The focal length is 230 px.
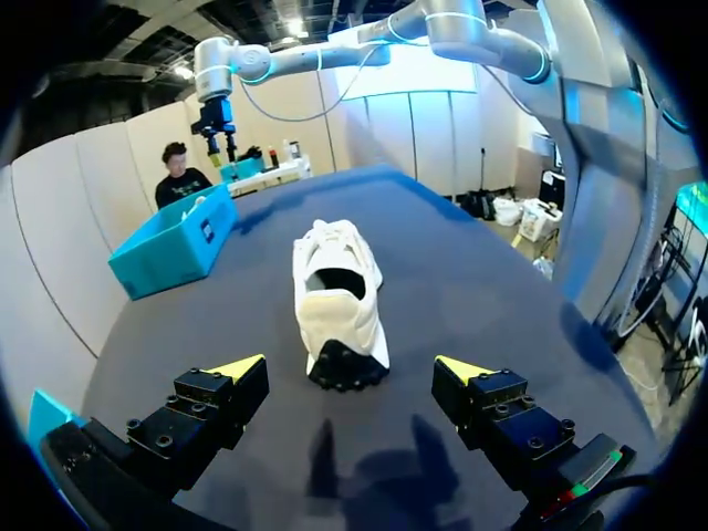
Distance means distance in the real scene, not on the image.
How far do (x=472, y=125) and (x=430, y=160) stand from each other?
0.661m

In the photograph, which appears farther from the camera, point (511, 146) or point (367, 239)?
point (511, 146)

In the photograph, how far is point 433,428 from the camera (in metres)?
0.182

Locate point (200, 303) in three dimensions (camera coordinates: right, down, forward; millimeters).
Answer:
(-297, 64, 388)

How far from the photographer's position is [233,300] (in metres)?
0.383

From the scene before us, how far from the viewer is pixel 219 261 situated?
50.7 centimetres

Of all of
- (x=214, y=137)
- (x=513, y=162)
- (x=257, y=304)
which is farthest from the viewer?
(x=513, y=162)

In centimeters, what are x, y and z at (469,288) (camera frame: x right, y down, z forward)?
(18.1, 2.6, 32.7)

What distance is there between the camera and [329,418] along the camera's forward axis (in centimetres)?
20.8

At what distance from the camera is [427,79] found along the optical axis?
1.126 m

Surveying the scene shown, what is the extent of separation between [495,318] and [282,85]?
2486 mm

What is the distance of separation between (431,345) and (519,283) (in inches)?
7.72

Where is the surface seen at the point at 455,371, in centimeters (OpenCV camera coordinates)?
(4.5, 4.4, 8.9)

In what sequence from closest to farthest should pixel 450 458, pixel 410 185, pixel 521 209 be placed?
pixel 450 458 < pixel 410 185 < pixel 521 209

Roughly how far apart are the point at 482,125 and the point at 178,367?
2.953 meters

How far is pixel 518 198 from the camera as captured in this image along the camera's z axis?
238.8 cm

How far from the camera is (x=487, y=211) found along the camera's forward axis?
199.9cm

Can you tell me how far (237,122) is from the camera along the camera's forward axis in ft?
6.136

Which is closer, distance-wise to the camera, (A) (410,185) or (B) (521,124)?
(A) (410,185)

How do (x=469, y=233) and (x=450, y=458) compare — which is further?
(x=469, y=233)

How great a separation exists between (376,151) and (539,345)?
7.395ft

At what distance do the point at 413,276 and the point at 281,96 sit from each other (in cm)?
232.7

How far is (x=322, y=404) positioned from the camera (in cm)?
22.2
